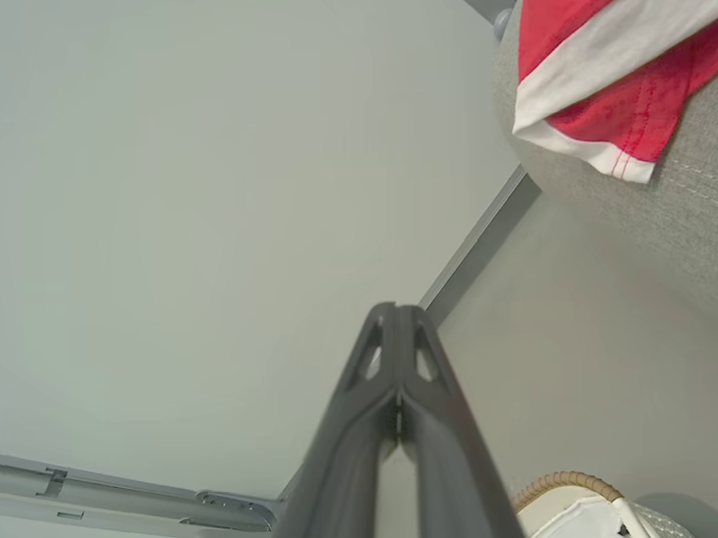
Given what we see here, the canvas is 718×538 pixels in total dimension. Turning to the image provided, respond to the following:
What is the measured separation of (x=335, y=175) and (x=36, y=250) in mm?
407

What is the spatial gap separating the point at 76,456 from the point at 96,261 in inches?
15.49

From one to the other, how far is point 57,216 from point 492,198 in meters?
0.598

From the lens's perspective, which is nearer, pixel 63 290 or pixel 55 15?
pixel 55 15

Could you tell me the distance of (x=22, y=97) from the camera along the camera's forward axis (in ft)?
1.827

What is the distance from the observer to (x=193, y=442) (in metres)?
0.871

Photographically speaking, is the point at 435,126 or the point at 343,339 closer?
the point at 435,126

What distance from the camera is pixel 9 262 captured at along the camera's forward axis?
0.650 meters

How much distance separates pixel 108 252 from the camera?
2.192 feet

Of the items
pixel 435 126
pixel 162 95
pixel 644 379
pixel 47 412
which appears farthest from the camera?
pixel 47 412

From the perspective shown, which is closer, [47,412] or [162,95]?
[162,95]

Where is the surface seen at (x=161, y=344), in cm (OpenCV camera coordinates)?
(-30.5, 11.7, 75.7)

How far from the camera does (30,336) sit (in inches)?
27.91

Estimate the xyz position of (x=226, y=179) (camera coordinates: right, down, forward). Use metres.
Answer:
(-0.174, -0.118, 0.647)

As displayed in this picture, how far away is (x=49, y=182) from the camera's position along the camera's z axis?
608 mm

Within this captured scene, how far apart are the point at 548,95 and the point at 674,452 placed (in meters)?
0.408

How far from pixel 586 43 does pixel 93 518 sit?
0.897 m

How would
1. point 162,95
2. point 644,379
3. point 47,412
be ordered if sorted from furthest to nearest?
point 47,412 → point 162,95 → point 644,379

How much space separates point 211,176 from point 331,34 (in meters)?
0.233

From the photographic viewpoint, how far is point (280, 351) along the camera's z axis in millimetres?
803

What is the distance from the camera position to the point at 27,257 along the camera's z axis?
2.134ft

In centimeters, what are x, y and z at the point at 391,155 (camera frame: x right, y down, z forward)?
(4.5, -15.6, 66.9)

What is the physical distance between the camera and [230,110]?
60.5cm
